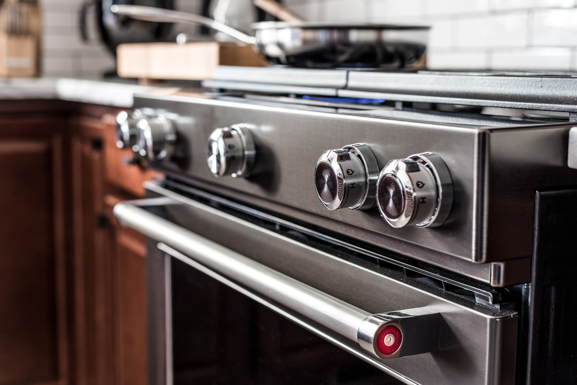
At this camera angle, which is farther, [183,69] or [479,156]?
[183,69]

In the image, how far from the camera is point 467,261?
1.20 ft

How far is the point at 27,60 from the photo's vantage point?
1.92 meters

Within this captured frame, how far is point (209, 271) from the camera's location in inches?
26.9

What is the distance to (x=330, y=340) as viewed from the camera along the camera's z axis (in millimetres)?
495

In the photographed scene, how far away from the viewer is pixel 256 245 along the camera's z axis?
1.96 feet

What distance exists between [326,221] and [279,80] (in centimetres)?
22

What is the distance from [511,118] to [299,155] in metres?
0.17

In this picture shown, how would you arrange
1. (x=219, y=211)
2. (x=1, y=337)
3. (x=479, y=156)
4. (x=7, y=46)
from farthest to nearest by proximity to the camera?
1. (x=7, y=46)
2. (x=1, y=337)
3. (x=219, y=211)
4. (x=479, y=156)

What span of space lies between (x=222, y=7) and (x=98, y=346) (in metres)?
0.85

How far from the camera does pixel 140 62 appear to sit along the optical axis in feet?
4.05

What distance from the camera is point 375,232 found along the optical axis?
1.45 feet

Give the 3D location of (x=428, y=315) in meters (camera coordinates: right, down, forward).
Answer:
(0.09, 0.08, 0.39)

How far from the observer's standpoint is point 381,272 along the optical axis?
445 mm

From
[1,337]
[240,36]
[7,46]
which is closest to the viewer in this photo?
[240,36]

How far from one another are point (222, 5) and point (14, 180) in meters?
0.68

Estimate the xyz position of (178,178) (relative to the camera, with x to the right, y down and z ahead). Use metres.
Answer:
(-0.15, -0.02, 0.81)

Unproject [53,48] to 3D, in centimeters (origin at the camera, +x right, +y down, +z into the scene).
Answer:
(-81, -50, 211)

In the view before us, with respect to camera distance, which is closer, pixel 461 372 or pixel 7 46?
pixel 461 372

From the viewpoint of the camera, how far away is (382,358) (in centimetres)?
38

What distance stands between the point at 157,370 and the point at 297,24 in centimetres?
50

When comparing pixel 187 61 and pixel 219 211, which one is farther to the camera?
pixel 187 61

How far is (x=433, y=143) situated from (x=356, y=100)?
25cm
